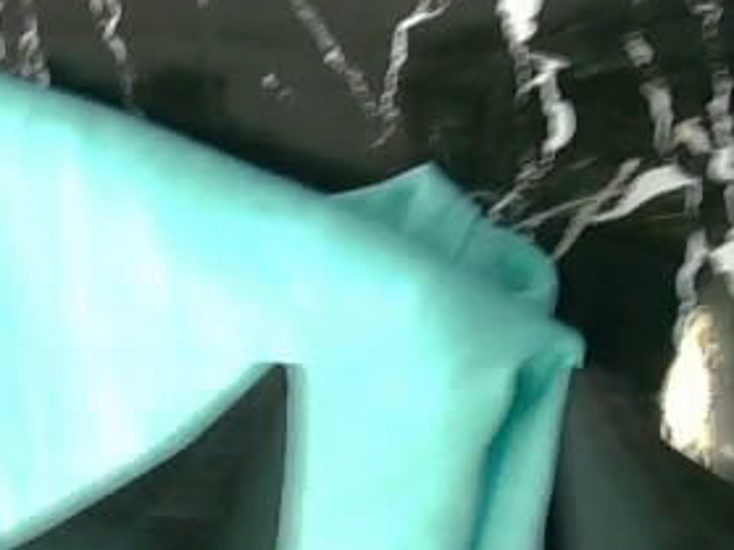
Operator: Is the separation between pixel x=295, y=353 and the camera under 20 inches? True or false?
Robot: True
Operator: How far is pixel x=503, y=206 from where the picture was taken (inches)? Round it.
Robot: I'd say 9 inches.
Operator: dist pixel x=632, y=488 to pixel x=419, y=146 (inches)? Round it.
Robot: Approximately 6 inches.
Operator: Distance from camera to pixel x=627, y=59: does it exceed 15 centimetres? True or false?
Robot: True
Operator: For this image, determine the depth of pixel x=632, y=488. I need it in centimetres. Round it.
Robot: It's 10 centimetres away.
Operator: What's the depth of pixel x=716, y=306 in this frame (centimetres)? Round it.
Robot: Roughly 19 centimetres.
